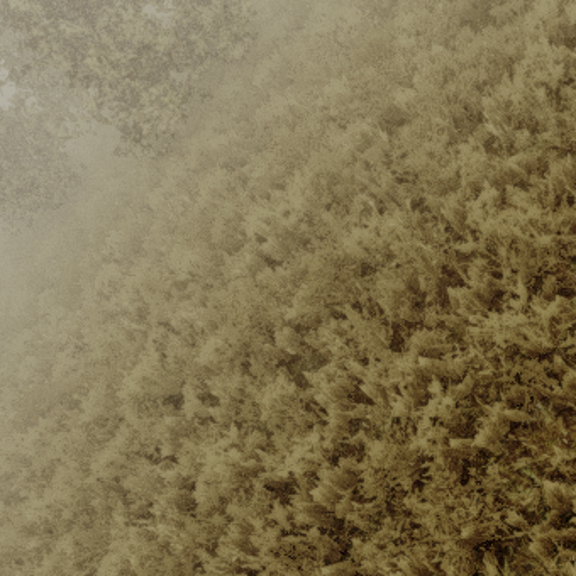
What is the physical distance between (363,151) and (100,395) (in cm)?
426

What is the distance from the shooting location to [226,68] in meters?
10.5

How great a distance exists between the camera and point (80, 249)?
1099 cm

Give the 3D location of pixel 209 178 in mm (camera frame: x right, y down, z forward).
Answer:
(-1045, -1480, 7500)

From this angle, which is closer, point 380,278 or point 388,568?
point 388,568

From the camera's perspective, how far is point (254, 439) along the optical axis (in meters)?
4.77

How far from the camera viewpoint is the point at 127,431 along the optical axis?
19.5 ft

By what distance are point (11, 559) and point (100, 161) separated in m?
8.78

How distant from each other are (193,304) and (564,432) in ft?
15.1

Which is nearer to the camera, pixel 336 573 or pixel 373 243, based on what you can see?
pixel 336 573

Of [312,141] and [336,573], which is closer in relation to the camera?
[336,573]

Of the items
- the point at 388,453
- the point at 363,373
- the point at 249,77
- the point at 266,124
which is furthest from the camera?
the point at 249,77

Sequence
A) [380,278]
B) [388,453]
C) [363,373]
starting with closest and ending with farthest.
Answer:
[388,453]
[363,373]
[380,278]

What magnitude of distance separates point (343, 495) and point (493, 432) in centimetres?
130

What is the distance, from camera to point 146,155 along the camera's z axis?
10144mm

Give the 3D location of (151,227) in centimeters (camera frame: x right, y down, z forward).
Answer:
(-209, -93, 864)

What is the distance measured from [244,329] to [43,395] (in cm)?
367

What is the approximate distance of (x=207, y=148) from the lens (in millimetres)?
8499

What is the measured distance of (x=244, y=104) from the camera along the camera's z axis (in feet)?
30.2

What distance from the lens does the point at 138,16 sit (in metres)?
8.93

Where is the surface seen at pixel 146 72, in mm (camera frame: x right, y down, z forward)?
(-2278, -3525, 9130)

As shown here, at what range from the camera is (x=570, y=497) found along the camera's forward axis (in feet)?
9.59

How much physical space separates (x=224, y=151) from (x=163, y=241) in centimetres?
168
